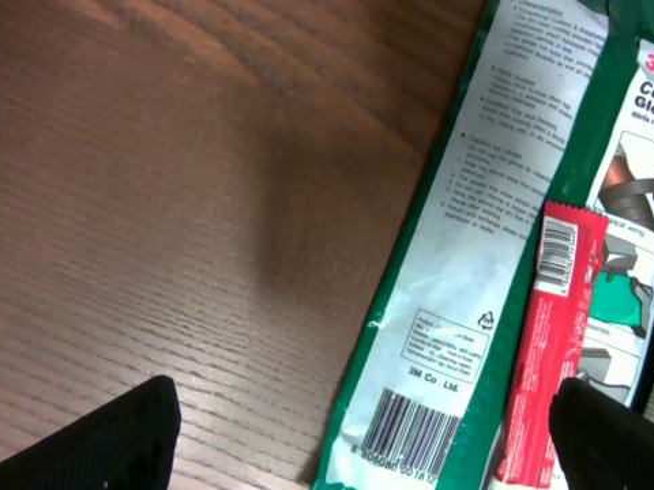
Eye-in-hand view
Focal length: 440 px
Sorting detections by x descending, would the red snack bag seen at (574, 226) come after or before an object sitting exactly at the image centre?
Before.
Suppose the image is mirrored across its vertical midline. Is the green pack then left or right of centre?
Left.
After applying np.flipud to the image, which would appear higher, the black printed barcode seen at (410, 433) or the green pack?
The black printed barcode.
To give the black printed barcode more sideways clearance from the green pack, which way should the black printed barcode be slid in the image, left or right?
Left.
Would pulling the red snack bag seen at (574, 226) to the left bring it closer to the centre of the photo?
Yes.
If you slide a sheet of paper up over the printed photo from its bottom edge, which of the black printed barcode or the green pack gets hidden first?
The black printed barcode.
